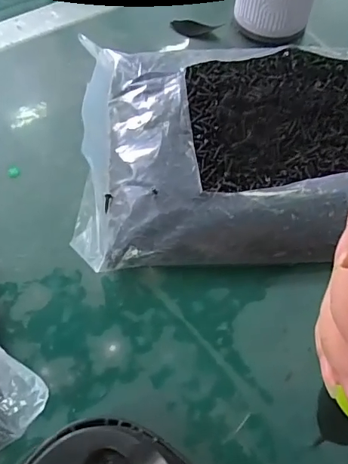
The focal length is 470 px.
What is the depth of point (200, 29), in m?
0.458
